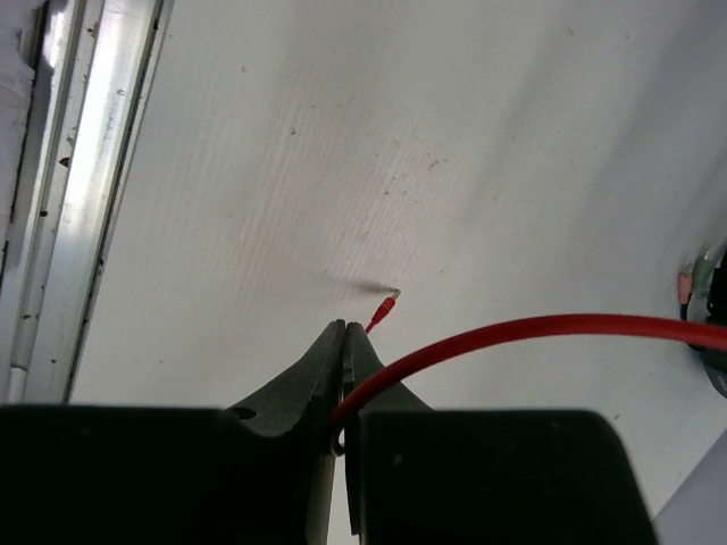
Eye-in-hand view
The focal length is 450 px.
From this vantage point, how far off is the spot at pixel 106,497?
~31 mm.

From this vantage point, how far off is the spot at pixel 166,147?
~218 mm.

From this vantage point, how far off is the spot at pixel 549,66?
~266 mm.

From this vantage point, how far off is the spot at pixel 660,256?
~373 mm.

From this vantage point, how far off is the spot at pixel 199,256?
~246 mm.

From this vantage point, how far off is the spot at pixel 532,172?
~295 mm.

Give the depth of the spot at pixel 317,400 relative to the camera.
~81 mm.

